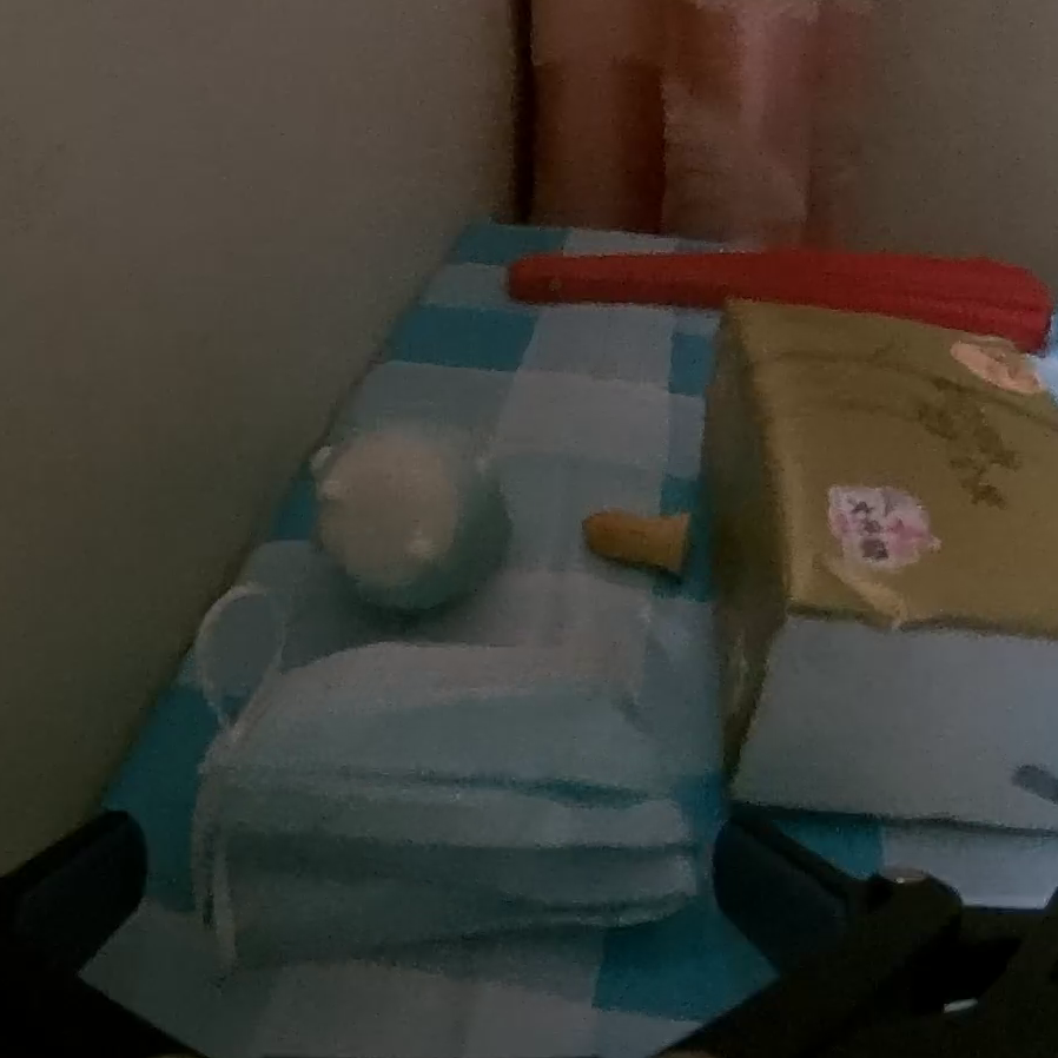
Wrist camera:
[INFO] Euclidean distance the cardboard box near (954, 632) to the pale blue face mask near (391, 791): 0.097 m
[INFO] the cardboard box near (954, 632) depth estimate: 0.127 m
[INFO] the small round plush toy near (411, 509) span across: 0.042 m
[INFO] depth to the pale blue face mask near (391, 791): 0.140 m
